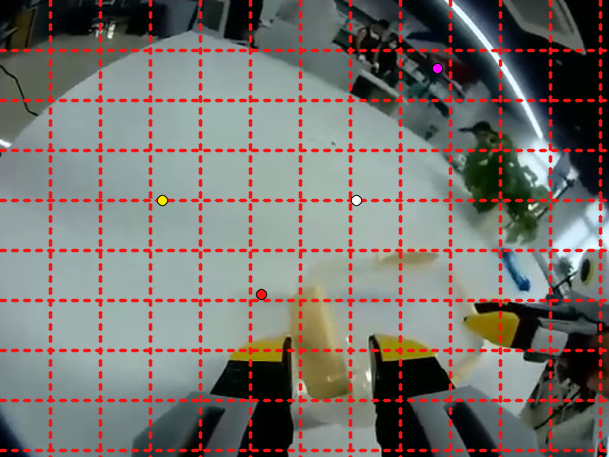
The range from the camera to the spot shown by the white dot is 36.6 cm.
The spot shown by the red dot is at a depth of 19.8 cm.
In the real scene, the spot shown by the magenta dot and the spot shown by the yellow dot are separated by 378.0 cm, point to point.
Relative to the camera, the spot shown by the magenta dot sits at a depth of 254.3 cm.
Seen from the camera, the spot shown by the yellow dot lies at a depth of 20.7 cm.
